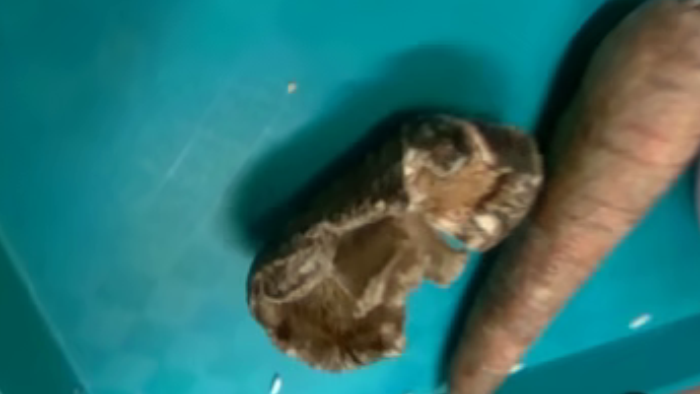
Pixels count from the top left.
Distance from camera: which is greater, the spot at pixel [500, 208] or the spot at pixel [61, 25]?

the spot at pixel [500, 208]

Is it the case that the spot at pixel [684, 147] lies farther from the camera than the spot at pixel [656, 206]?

no

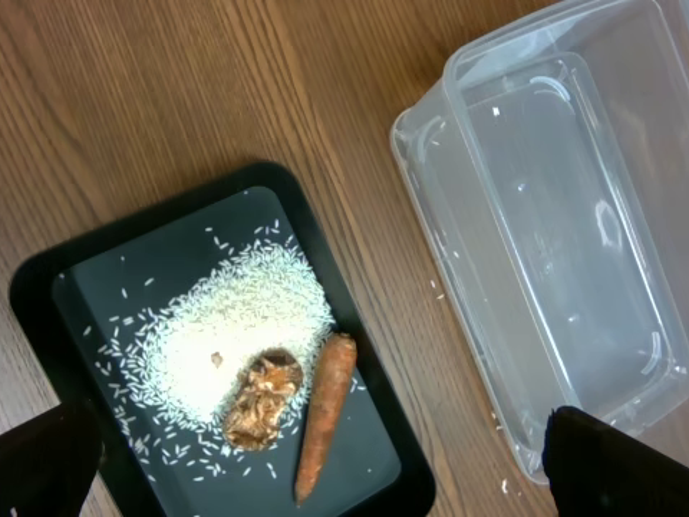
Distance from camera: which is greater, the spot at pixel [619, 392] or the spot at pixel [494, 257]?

the spot at pixel [619, 392]

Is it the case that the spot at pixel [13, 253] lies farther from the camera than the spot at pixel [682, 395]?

no

